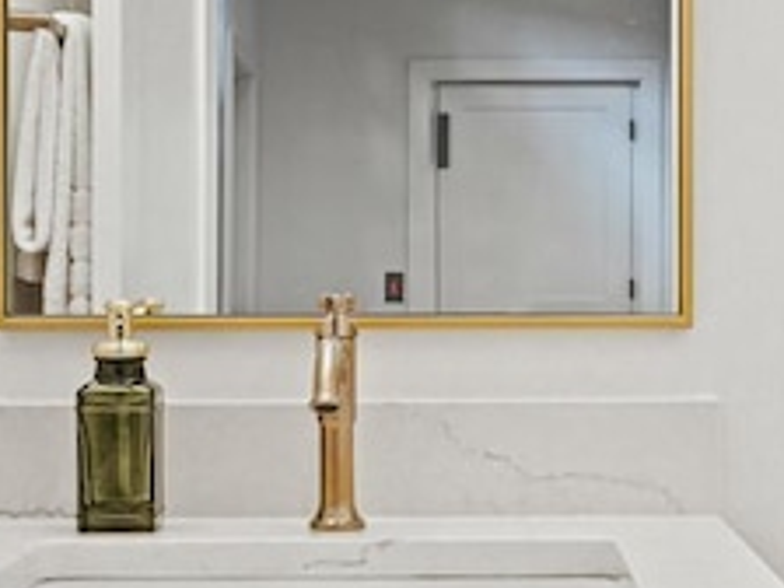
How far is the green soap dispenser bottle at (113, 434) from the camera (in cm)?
196.1
